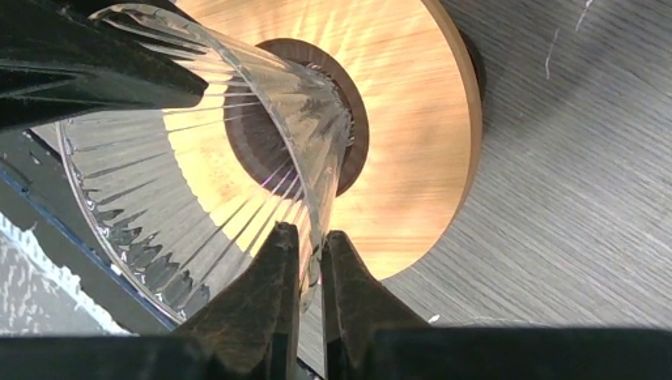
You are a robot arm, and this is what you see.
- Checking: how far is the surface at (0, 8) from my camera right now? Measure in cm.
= 10.1
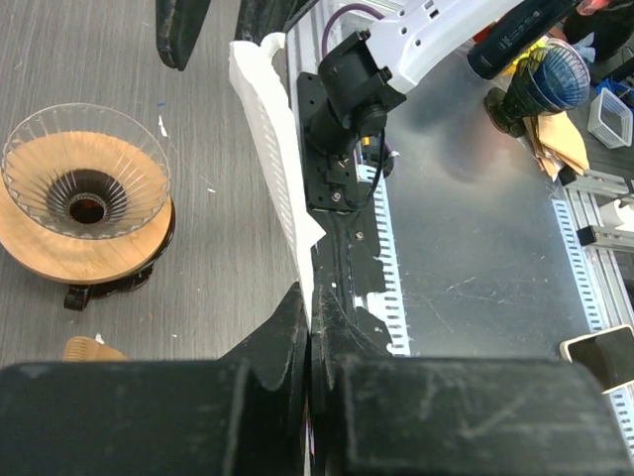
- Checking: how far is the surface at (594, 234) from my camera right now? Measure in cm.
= 70.4
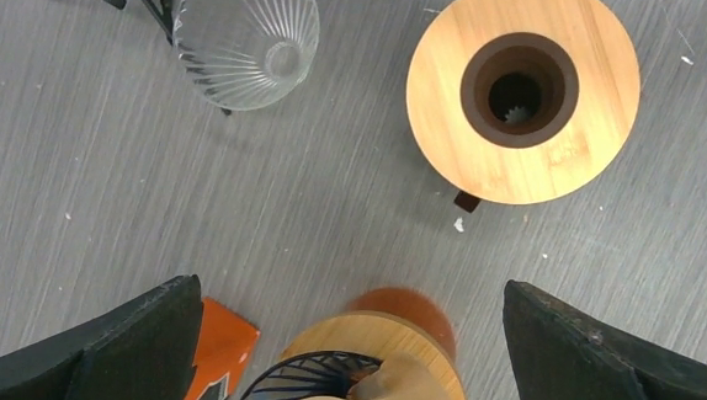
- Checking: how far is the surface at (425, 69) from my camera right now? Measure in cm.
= 29.3
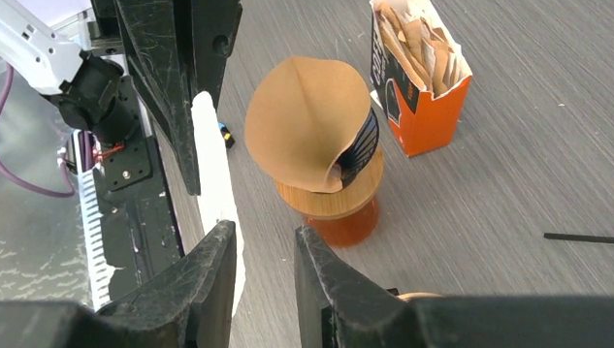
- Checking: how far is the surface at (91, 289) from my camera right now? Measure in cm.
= 51.7
